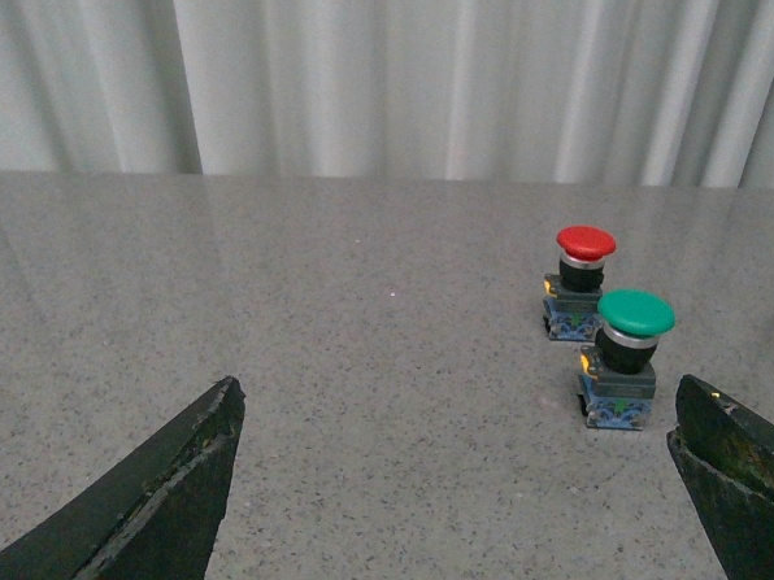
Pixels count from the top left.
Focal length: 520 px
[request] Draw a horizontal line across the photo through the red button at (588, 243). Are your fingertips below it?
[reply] yes
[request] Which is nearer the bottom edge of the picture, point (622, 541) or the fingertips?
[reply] point (622, 541)
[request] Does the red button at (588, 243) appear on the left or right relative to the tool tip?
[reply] right
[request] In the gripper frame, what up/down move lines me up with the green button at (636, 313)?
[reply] down 7.9cm
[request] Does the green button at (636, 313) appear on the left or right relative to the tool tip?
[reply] right
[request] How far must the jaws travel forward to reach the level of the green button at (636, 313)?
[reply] 14.2cm
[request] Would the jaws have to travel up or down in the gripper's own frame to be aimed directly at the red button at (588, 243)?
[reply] down
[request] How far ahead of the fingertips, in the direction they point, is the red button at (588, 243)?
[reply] 22.3cm
